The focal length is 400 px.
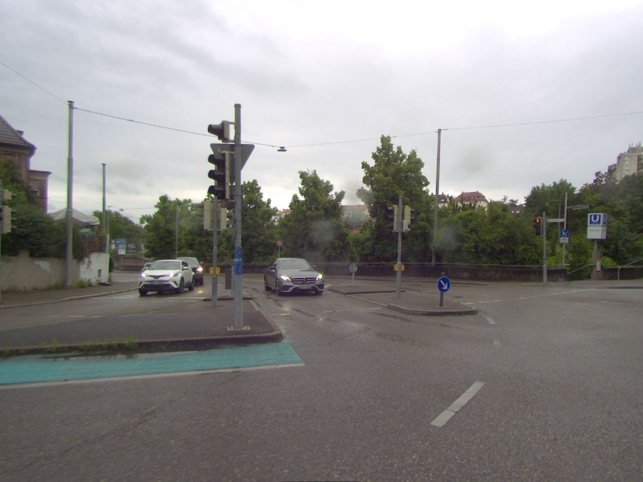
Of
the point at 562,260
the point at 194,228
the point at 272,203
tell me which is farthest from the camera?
the point at 194,228

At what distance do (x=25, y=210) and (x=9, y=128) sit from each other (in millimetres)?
12709

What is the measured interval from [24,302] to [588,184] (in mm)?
86114

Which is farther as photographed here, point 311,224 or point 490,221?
point 311,224

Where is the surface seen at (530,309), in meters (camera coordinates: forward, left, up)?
(9.94, -5.30, -1.66)

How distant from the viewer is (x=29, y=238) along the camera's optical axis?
688 inches

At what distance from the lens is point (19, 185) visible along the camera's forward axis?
21.4m

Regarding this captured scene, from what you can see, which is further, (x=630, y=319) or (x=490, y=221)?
(x=490, y=221)

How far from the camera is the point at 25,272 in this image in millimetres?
17588

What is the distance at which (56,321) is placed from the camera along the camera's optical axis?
8.21m

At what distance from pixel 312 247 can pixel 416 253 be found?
37.9 feet

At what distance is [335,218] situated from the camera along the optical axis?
34834 mm

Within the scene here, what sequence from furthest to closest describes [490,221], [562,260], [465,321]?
[562,260], [490,221], [465,321]

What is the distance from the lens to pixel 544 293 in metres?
13.6

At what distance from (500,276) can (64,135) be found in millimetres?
23311

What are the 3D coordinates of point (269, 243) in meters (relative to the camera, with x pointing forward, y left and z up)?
(42.00, 5.54, -0.25)

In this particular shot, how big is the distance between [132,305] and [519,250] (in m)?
19.9

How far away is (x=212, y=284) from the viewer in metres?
11.9

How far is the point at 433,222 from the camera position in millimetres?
26118

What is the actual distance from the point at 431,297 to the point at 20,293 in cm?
1508

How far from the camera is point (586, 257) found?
23792mm

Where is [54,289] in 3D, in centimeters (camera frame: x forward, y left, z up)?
(1701, 1137, -200)

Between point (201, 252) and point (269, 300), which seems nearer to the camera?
point (269, 300)
